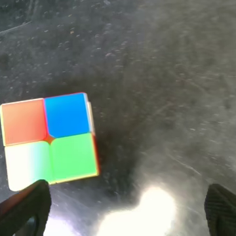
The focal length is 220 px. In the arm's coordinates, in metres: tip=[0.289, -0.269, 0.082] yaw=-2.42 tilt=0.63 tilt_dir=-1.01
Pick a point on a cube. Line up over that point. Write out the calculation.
Cube: pixel (49, 140)
Spot straight below the gripper: (117, 168)
Offset right in the picture ~ -0.043 m
Offset up in the picture ~ 0.021 m
Picture right, in the arm's axes = (cos(yaw), sin(yaw)) = (cos(-2.42), sin(-2.42)) = (-0.751, -0.661)
Picture up, in the arm's axes = (-sin(yaw), cos(yaw)) = (0.661, -0.751)
Move = offset right * picture right + offset up * picture up = -0.043 * (-0.751, -0.661) + 0.021 * (0.661, -0.751) = (0.046, 0.013) m
Target = tip + move = (0.289, -0.269) + (0.046, 0.013) = (0.335, -0.256) m
Distance to move = sqrt(0.046**2 + 0.013**2) = 0.048 m
Lined up before moving (within 0.02 m)? 0.048 >= 0.02, so no
